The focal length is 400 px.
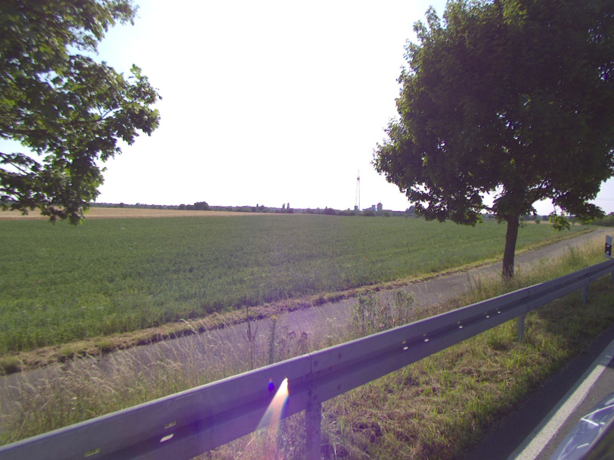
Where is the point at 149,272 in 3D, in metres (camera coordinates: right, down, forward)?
(-7.04, 1.84, 17.16)

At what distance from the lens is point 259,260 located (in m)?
21.6

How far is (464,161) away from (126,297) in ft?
36.3

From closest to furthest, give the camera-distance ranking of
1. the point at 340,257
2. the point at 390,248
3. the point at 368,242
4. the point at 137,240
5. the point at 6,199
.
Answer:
the point at 6,199 → the point at 340,257 → the point at 390,248 → the point at 137,240 → the point at 368,242

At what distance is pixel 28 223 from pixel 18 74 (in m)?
63.0

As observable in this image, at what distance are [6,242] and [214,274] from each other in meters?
21.0

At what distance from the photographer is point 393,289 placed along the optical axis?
55.5 feet

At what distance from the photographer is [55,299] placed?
1202cm

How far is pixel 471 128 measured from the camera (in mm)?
10857

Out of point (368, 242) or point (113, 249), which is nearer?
point (113, 249)

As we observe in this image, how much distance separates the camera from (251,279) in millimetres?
16798

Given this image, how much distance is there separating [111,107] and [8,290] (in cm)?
1242

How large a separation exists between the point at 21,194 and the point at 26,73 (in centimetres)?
192

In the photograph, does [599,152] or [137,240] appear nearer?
[599,152]

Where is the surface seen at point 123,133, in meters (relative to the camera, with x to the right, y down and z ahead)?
(-1.77, -0.89, 3.67)

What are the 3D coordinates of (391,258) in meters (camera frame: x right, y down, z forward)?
(5.56, 1.78, 26.74)

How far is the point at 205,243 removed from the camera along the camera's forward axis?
32339mm

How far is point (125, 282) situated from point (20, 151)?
1284 cm

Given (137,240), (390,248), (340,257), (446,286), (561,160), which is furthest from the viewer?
(137,240)

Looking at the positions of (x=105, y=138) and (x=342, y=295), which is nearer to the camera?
(x=105, y=138)

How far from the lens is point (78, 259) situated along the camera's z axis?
20.1 metres

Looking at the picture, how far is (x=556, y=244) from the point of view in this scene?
41277 millimetres

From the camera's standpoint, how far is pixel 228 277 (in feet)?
57.6
